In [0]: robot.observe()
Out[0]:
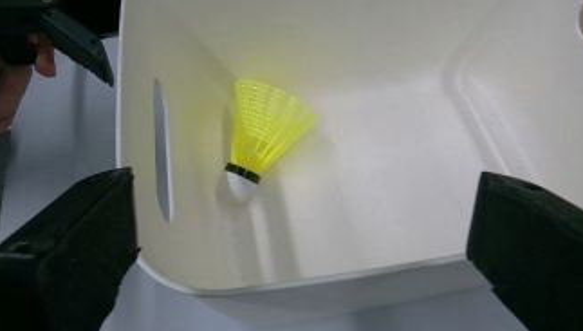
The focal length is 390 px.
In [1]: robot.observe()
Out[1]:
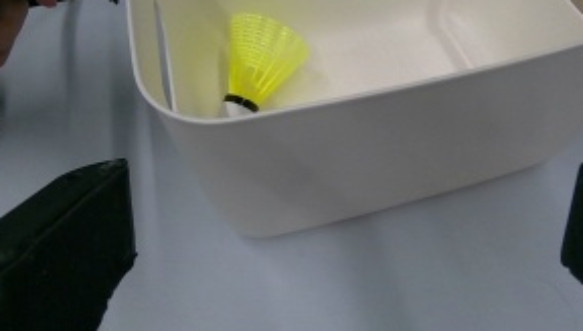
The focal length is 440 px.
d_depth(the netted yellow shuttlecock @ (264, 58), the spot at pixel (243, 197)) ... 8.5 cm
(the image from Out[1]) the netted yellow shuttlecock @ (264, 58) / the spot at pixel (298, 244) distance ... 13.2 cm
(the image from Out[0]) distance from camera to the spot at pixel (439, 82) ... 33.0 cm
